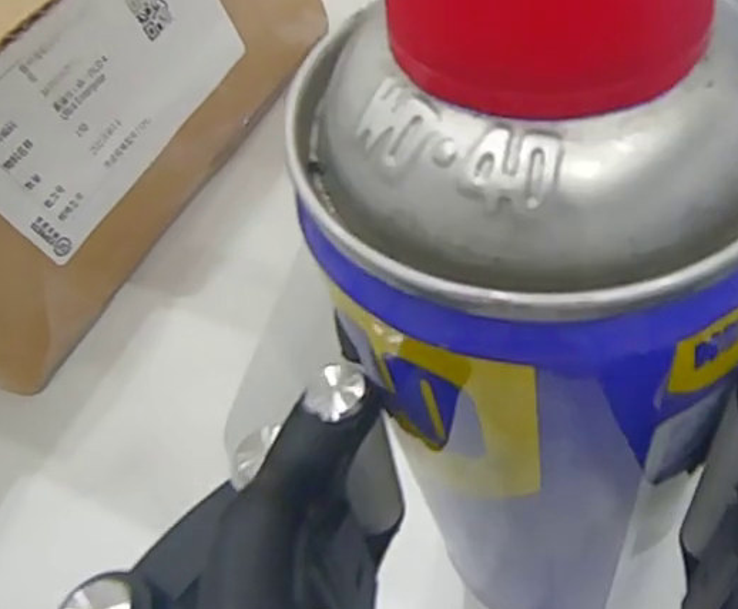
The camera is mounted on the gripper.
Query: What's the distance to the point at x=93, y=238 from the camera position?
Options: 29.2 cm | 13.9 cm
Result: 29.2 cm
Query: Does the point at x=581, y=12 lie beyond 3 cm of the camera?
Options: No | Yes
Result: Yes
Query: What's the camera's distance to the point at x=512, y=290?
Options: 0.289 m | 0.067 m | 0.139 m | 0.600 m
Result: 0.067 m
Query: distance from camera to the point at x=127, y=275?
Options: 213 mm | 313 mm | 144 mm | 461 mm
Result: 313 mm
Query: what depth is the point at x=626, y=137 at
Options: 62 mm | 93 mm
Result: 62 mm
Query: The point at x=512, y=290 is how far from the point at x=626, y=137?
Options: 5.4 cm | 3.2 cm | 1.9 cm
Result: 1.9 cm
